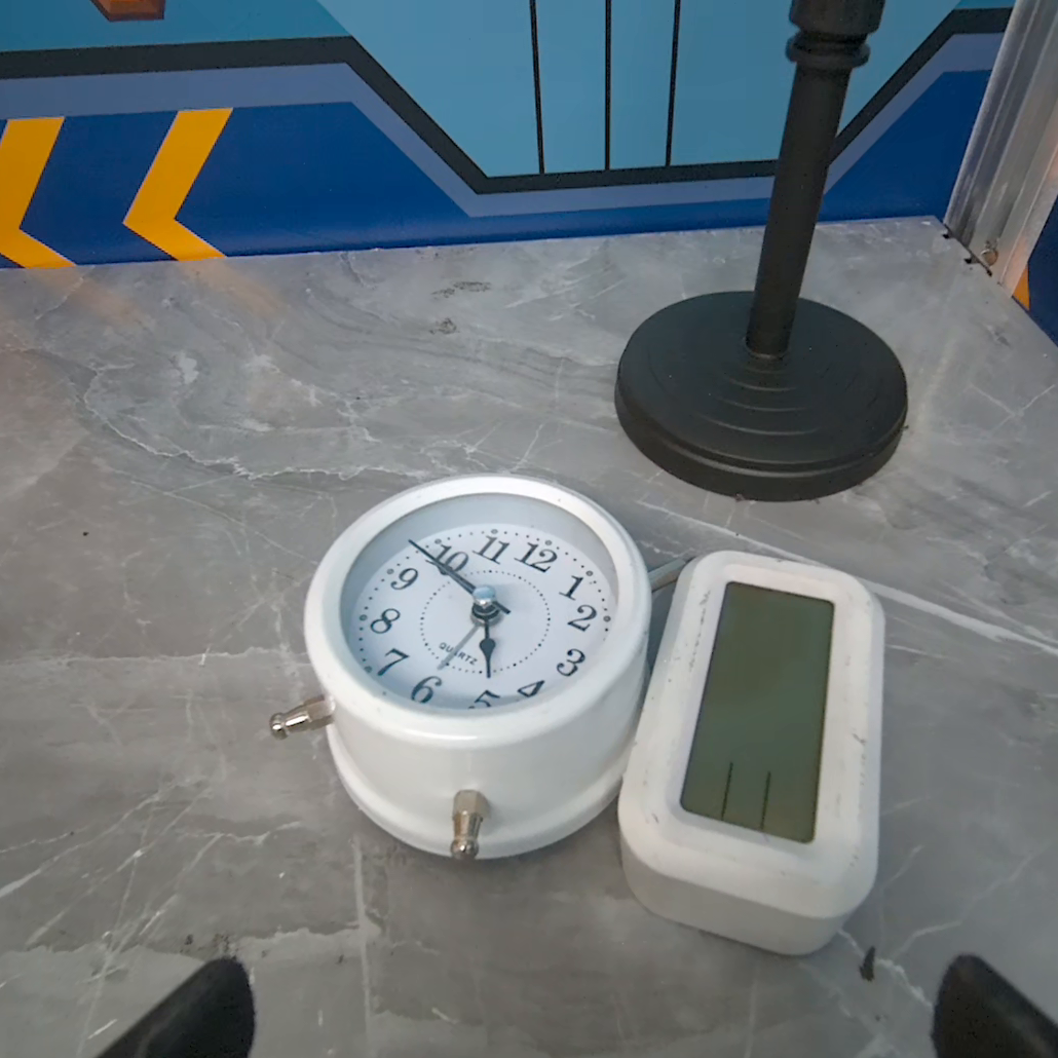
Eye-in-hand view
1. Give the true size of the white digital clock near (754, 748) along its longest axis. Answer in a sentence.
Measured end to end, the white digital clock near (754, 748) is approximately 9.0 cm.
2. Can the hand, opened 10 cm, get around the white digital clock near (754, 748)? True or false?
True.
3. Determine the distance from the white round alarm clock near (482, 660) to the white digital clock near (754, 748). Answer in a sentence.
The segment joining the white round alarm clock near (482, 660) and the white digital clock near (754, 748) has a length of 6.5 cm.
